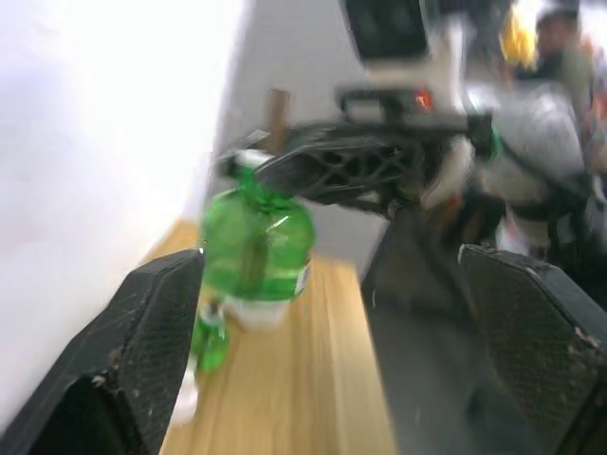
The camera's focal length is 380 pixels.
the spot at pixel (390,20) distance from lens: 16.1 centimetres
nearest pick (the spot at pixel (146,384), the spot at pixel (319,319)): The spot at pixel (146,384)
nearer item, the spot at pixel (318,332) vs the spot at pixel (503,372): The spot at pixel (503,372)
depth to the spot at pixel (399,197): 17.1 centimetres
spatial distance the spot at pixel (390,20) to the spot at pixel (146,384): 16.5 centimetres
true distance the spot at pixel (54,371) to the spot at pixel (503,372): 8.4 centimetres
